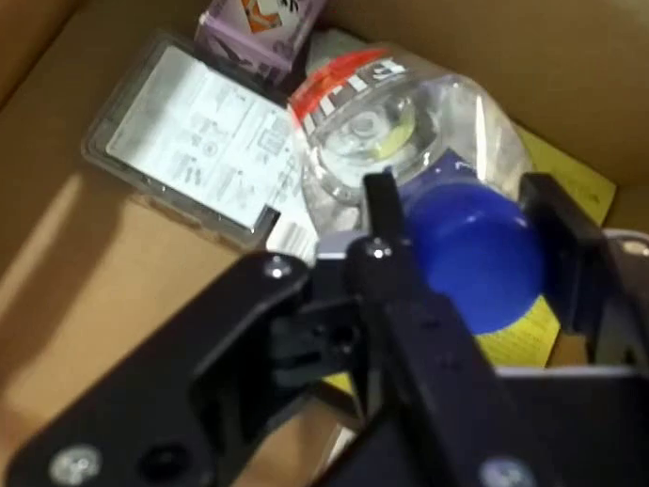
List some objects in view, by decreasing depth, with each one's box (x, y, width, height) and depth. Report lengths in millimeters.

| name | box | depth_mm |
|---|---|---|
| yellow book | [327, 126, 289, 266] | 447 |
| clear plastic package | [83, 31, 217, 218] | 432 |
| clear plastic package | [290, 47, 242, 188] | 198 |

